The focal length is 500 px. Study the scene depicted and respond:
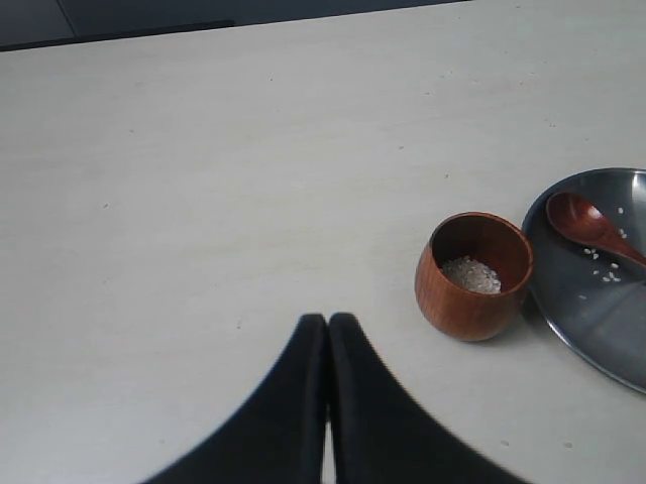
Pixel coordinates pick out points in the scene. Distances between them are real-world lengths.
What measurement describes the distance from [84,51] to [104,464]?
0.474 metres

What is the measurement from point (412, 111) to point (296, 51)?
0.541 ft

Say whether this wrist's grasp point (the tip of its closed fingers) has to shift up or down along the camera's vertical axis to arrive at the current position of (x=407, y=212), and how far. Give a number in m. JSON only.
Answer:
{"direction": "up", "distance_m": 0.038}

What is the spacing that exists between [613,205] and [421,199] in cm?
16.3

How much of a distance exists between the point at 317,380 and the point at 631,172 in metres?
0.451

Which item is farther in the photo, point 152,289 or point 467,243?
point 152,289

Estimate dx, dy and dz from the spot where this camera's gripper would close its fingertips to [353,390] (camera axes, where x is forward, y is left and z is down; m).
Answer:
(-0.038, -0.004, -0.004)

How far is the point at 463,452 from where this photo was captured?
0.064 meters

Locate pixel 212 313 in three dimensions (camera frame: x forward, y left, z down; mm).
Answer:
(401, 87, 76)

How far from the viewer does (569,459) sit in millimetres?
330

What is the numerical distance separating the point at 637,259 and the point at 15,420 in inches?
19.06

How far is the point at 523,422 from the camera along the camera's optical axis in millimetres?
344

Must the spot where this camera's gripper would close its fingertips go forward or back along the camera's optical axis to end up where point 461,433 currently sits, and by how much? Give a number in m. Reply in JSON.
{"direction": "forward", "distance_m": 0.222}

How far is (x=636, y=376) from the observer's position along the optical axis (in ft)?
1.150

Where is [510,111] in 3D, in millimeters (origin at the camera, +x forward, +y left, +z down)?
(519, -196, -112)

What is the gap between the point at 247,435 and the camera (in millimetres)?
69

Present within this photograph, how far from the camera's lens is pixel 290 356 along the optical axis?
0.094m

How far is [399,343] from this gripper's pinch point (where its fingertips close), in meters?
0.274

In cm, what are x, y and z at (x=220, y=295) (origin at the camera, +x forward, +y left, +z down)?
(40.9, 8.3, 6.3)

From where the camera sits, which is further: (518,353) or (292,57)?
(292,57)

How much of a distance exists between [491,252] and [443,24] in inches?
13.86

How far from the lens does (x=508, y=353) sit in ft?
1.221

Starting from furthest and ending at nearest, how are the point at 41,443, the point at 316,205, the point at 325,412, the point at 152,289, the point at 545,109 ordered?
the point at 545,109, the point at 316,205, the point at 152,289, the point at 41,443, the point at 325,412

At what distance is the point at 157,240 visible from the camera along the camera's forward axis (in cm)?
44.3

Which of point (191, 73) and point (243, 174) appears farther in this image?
point (191, 73)

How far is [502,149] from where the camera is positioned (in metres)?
0.489

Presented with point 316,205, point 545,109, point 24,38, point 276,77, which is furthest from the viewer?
point 24,38
